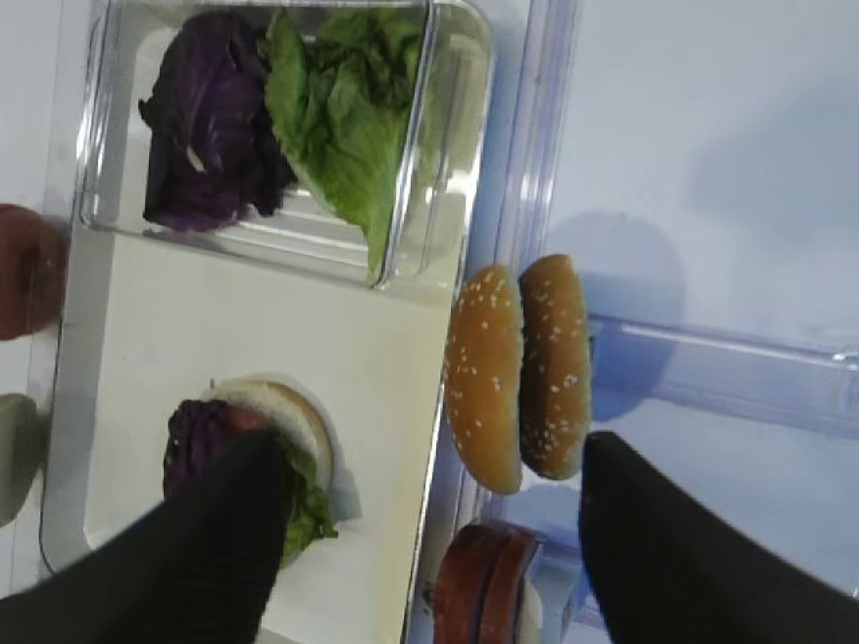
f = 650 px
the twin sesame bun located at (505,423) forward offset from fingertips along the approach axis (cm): 9
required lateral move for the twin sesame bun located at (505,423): right
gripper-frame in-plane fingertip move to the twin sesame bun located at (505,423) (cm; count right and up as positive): 2, -4
